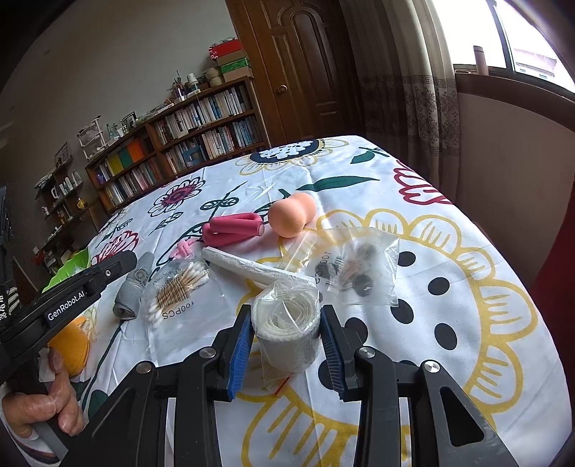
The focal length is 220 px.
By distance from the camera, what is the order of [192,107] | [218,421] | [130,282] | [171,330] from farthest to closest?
[192,107]
[130,282]
[171,330]
[218,421]

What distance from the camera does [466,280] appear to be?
0.133m

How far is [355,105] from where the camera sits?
1445mm

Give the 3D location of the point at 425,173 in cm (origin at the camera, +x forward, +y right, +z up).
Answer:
(107.8, 81.4, 47.3)

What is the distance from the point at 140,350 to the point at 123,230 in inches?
14.30

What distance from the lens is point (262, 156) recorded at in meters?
0.454

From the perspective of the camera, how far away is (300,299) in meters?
0.108

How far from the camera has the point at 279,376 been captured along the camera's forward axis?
0.409 feet

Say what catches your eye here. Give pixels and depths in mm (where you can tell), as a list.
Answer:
- peach makeup sponge (291, 214): 204 mm
- folded pink foam tube (229, 229): 227 mm
- clear bag (285, 331)
- long white paper-wrapped roll (252, 267): 182 mm

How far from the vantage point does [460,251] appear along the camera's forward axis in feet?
0.502

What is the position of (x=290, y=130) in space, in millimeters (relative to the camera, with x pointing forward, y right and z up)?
(1561, 11, 963)

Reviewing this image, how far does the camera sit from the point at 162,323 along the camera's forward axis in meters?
0.176

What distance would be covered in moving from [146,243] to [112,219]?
40.5 centimetres

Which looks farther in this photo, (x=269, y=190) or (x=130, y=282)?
(x=269, y=190)

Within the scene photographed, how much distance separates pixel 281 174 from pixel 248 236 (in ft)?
0.555

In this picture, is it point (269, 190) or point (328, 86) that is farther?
point (328, 86)

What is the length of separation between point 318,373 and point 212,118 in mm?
1680

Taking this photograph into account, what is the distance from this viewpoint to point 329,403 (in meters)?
0.105
